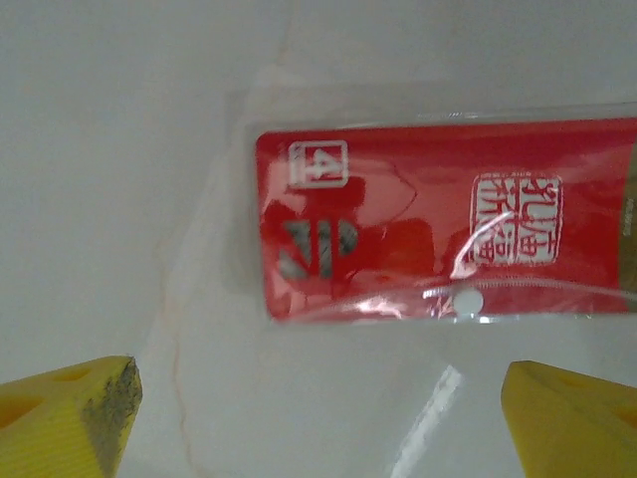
Prompt: Does the red packet near [448, 220] lie closer than 4 cm to the tips of the claw?
Options: Yes | No
Response: No

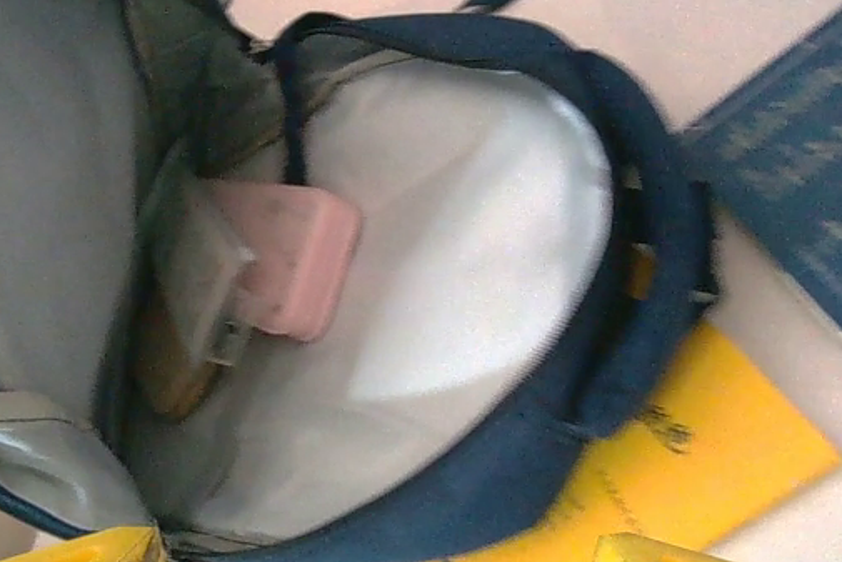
Prompt: Does the blue book near [822, 210] lie closer than 10 cm to the tips of the claw?
Options: Yes | No
Response: No

